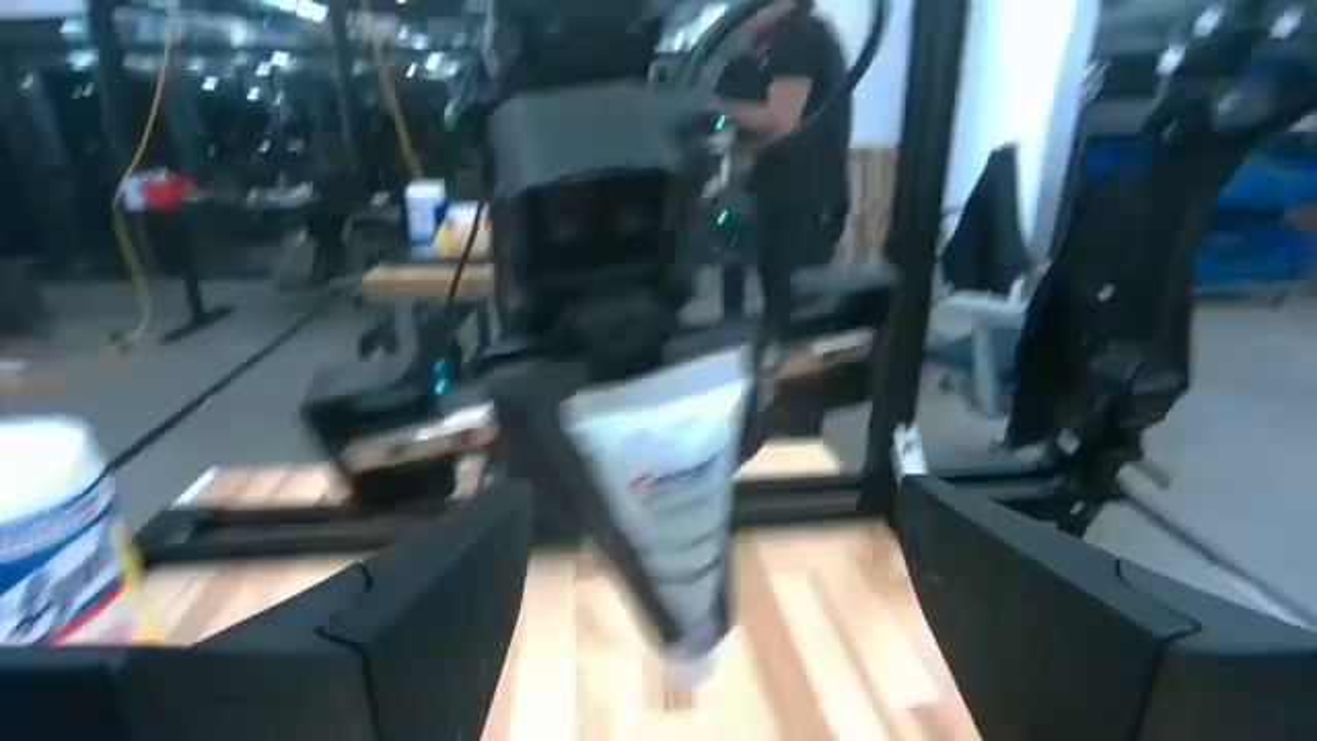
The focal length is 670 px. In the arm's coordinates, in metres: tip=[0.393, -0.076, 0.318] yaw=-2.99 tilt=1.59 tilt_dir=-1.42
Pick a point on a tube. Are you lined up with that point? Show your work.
Tube: at (675, 495)
Spot straight below the gripper: below the image
Gap right in the image ≈ -0.009 m
Gap up in the image ≈ 0.024 m
Image right, in the arm's axes = (cos(yaw), sin(yaw)) = (cos(-2.99), sin(-2.99)) = (-0.989, -0.151)
Image up, in the arm's axes = (-sin(yaw), cos(yaw)) = (0.151, -0.989)
Move = gap right × image right + gap up × image up = -0.009 × (-0.989, -0.151) + 0.024 × (0.151, -0.989) = (0.013, -0.022) m
Goal = tip + move = (0.393, -0.076) + (0.013, -0.022) = (0.406, -0.098) m
Length of the move = √(0.013² + (-0.022)²) = 0.026 m
Lined up (within 0.02 m)? 0.026 ≥ 0.02, so no
